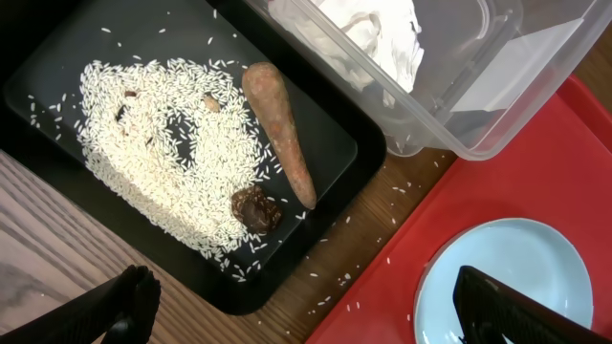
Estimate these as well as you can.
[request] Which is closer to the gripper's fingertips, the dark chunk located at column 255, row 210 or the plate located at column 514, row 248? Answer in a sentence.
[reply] If you compare the dark chunk located at column 255, row 210 and the plate located at column 514, row 248, the one nearest the gripper jaws is the dark chunk.
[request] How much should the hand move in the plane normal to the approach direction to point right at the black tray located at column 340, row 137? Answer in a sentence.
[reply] In the gripper's frame, pointing the fingers straight at the black tray located at column 340, row 137 calls for a shift of 3.1 cm right and 2.1 cm down.
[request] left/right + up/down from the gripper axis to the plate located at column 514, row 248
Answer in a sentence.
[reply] The alignment correction needed for the plate located at column 514, row 248 in gripper coordinates is 21.0 cm right and 13.3 cm down.
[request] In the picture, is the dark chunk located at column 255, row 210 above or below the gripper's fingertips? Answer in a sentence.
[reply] In the picture, the dark chunk located at column 255, row 210 is above the gripper's fingertips.
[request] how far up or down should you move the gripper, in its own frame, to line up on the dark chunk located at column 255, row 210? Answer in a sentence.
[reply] The TCP, moving up or down in gripper coordinates to center on the dark chunk located at column 255, row 210, needs to go 6.2 cm down.
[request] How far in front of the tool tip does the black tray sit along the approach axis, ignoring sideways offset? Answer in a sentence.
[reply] The forward offset of the black tray from the gripper's fingertips along the gripper's axis is 19.2 cm.
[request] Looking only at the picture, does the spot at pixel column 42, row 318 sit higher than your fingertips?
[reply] No.
